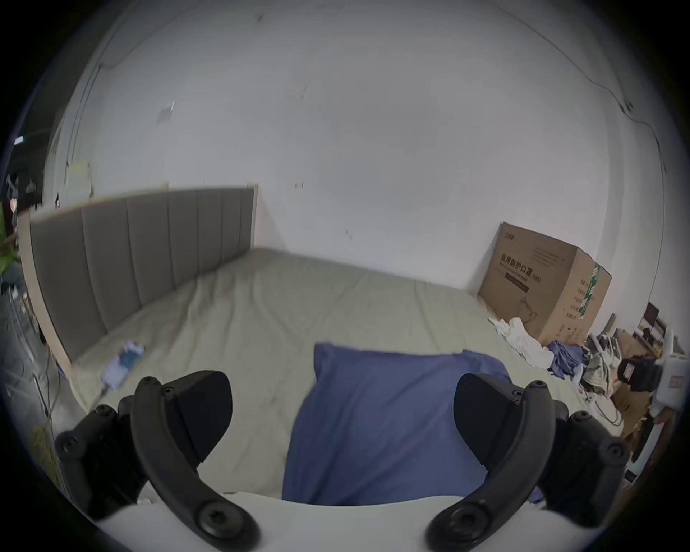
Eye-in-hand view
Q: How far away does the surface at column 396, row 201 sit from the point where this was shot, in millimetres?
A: approx. 1061 millimetres
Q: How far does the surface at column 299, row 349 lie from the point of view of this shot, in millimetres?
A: approx. 497 millimetres
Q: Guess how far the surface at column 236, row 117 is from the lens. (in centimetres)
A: approx. 91.8 centimetres
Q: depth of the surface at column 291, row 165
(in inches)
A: approx. 40.8 inches
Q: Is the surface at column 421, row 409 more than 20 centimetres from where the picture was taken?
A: yes
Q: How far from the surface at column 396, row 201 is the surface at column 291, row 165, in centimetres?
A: approx. 63.1 centimetres
